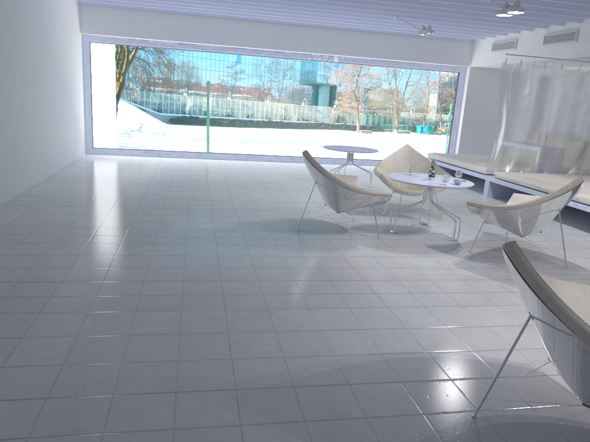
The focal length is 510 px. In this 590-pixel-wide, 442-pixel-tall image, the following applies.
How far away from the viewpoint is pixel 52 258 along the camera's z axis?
11.9ft

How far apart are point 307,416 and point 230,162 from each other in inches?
297

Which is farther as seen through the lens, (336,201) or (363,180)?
(363,180)

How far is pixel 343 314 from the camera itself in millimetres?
3016

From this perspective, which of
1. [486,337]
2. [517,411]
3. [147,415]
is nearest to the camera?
[147,415]

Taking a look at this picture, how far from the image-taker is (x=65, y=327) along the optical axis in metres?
2.63

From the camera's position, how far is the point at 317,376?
2326mm

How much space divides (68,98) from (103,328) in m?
6.08

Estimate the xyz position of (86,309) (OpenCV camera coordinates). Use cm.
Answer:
(-117, 49, 285)

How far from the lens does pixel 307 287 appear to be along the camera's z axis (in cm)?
341

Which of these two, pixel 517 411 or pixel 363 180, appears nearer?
pixel 517 411

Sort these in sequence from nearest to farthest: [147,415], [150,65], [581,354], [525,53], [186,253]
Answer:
[581,354] → [147,415] → [186,253] → [525,53] → [150,65]

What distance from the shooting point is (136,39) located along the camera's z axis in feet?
28.5

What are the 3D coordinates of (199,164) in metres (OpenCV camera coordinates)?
(-1.61, -0.95, 8.64)

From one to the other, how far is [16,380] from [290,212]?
3668 millimetres

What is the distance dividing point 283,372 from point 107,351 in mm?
844

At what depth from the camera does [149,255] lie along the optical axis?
383 centimetres

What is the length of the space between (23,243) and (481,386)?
3374mm

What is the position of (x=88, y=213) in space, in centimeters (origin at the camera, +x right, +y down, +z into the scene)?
(-199, -7, 493)

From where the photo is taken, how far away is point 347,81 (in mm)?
11166

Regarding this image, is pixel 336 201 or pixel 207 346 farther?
pixel 336 201

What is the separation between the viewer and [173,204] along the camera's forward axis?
5.56 m

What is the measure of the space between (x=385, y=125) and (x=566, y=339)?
10.2 m
